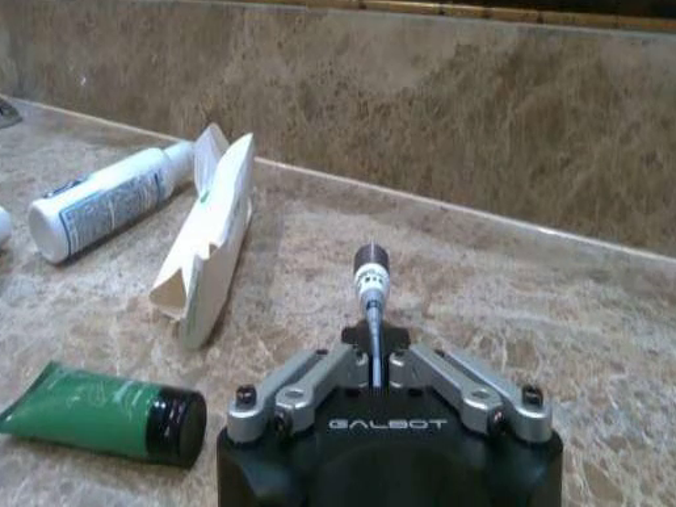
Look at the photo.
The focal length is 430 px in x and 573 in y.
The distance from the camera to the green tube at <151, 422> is 19 centimeters.
